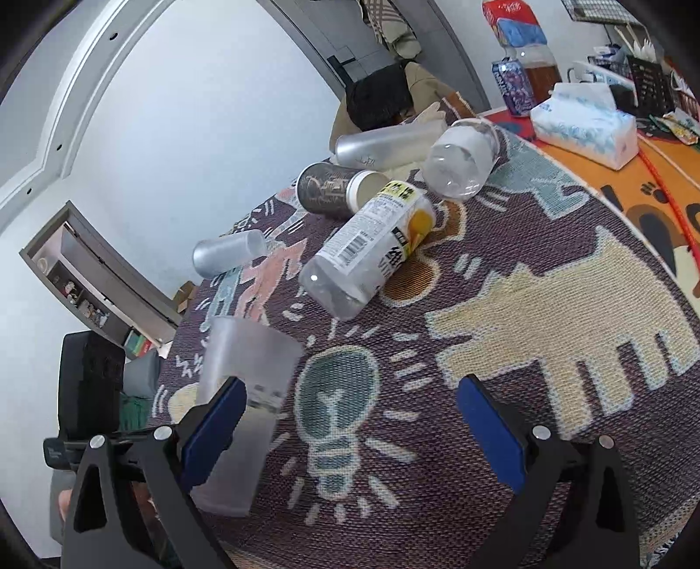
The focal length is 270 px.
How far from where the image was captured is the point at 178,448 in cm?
6.3

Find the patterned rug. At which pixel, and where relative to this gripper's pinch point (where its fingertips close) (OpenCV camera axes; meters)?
[525, 306], offset (0.119, -0.032, 0.028)

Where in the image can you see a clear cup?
(461,159)

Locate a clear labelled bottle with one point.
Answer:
[372, 244]

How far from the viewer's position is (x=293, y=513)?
0.497 feet

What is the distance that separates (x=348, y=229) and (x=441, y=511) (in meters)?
0.219

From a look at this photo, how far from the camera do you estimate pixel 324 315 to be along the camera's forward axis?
0.894 ft

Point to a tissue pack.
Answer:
[586, 124]

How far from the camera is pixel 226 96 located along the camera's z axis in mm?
1262

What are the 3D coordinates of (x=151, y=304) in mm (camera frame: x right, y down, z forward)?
(-2259, 44, 2440)

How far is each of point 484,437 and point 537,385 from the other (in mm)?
72

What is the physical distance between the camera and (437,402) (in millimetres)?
156

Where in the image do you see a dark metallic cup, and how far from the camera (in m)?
(337, 187), 0.314 m

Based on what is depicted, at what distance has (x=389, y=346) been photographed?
20.6 centimetres

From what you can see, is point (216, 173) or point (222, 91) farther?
point (216, 173)

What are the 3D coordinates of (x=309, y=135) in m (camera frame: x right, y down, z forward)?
(-0.268, -1.093, 1.533)

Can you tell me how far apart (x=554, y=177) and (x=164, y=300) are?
10.465 ft

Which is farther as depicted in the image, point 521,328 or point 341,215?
point 341,215

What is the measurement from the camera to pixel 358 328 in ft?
0.772

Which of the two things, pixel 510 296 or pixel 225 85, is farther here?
pixel 225 85

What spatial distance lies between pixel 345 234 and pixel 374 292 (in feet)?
0.179

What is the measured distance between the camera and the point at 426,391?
0.165 m
